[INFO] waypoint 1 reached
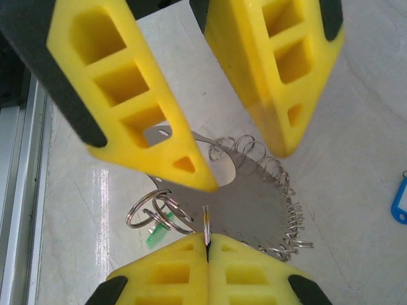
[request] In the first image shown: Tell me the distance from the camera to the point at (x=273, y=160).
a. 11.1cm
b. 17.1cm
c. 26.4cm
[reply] c
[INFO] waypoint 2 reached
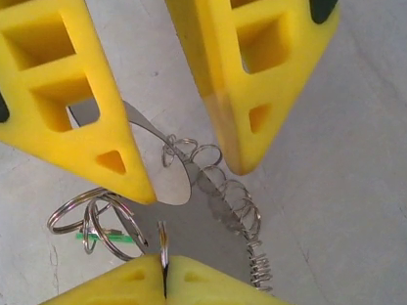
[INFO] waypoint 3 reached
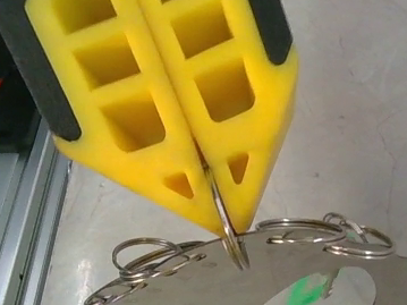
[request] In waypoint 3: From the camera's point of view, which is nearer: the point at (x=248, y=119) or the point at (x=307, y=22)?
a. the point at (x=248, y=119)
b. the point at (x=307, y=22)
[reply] a
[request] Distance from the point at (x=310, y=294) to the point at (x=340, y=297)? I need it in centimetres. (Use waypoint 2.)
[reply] 1.9cm.
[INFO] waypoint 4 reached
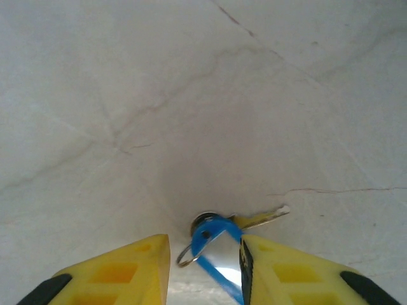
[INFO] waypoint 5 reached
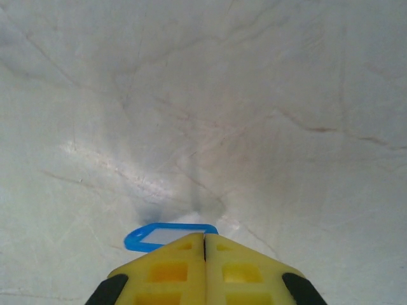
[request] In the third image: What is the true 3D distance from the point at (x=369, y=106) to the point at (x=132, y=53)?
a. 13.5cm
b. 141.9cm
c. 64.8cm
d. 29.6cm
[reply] d
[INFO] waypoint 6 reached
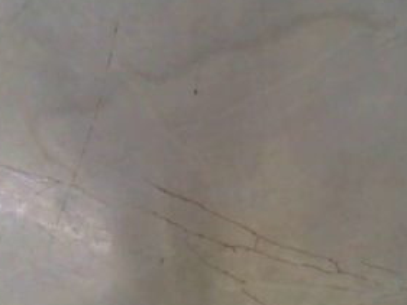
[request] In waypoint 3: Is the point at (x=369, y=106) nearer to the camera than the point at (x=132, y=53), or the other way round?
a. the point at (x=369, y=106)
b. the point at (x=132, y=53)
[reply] b
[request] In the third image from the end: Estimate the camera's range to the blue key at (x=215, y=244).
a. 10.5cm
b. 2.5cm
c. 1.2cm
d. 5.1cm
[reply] a
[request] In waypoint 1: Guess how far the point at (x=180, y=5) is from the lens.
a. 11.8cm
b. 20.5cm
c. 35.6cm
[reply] c
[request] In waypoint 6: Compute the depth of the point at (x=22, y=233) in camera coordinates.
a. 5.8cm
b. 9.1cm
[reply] b
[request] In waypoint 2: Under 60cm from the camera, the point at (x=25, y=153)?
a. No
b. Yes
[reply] b
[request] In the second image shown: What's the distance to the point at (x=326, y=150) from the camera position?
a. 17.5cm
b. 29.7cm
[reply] b
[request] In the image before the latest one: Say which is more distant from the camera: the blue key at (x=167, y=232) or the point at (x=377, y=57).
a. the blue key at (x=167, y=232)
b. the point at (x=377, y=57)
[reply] a
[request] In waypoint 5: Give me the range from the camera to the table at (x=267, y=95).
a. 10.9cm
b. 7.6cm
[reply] a
